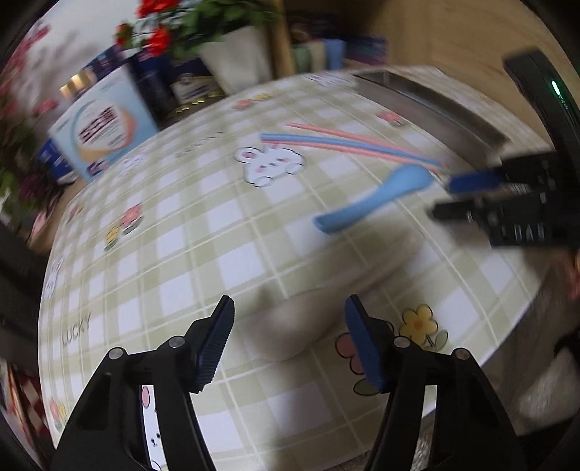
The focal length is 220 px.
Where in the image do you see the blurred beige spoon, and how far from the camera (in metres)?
[297, 326], 0.141 metres

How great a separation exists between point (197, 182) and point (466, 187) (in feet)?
0.978

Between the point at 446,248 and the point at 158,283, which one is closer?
the point at 446,248

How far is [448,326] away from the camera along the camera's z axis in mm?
123

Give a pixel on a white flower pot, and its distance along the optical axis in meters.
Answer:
[239,62], 0.364 meters

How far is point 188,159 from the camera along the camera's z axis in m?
0.298

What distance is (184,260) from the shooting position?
19.5 centimetres

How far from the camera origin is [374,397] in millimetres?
110

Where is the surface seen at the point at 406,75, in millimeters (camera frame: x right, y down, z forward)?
(320, -450, 415)

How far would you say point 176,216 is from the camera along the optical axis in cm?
23.1

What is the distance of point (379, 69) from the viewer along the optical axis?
446 millimetres

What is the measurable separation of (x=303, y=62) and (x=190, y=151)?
379 mm

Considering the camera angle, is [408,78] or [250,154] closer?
[250,154]

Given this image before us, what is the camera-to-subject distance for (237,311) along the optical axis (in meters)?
0.160

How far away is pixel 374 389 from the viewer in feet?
0.372

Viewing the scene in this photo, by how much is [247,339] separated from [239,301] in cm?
3.1

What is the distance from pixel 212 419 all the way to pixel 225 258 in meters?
0.134

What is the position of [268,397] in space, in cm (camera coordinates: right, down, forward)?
(-1.3, 10.4, 12.2)

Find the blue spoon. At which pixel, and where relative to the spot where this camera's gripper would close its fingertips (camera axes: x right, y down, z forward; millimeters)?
(373, 196), offset (80, -77, 65)

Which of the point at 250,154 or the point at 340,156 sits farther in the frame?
the point at 250,154
